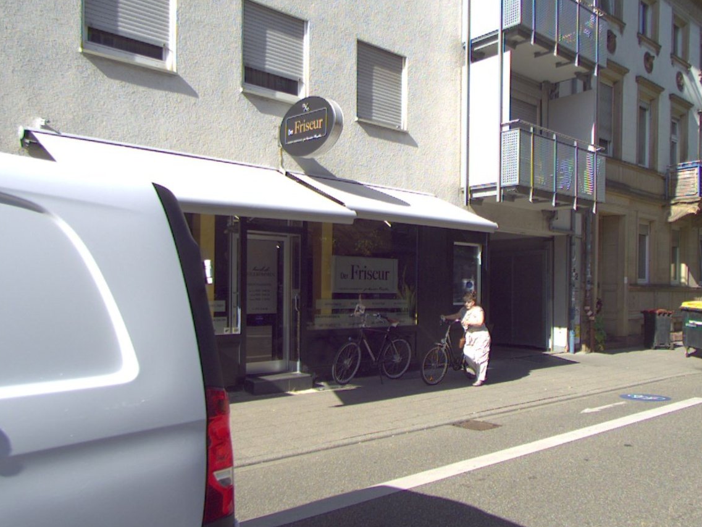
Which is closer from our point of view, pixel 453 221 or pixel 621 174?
pixel 453 221

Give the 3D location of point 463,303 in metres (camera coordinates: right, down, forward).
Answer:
(1.89, 0.65, 10.22)

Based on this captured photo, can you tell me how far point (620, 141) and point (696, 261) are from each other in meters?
5.83

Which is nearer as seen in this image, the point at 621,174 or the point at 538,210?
the point at 538,210

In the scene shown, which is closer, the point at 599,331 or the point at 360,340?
the point at 360,340

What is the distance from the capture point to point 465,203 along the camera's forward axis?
40.2 feet

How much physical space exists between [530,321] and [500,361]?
3.42 m

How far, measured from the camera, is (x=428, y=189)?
448 inches

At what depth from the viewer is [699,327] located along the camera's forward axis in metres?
14.9

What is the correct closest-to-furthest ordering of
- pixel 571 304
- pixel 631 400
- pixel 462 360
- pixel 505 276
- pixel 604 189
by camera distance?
pixel 631 400 < pixel 462 360 < pixel 604 189 < pixel 571 304 < pixel 505 276

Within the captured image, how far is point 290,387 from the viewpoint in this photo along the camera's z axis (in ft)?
29.4

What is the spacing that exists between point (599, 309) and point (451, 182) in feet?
19.8

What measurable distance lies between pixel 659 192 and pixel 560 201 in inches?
282

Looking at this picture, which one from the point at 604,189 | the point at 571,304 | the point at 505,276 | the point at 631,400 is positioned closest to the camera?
the point at 631,400

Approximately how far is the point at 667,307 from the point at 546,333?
12.8 feet

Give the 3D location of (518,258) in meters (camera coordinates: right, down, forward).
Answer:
(4.33, -0.11, 15.94)

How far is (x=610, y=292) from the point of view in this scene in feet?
56.0

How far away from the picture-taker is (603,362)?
43.1 feet

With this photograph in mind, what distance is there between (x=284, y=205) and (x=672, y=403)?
20.3 ft

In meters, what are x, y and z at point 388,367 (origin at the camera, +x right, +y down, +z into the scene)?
(0.61, 1.62, 9.93)

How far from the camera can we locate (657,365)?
13151mm

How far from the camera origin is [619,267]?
16.9 meters

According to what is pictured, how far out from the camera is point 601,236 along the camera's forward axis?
679 inches
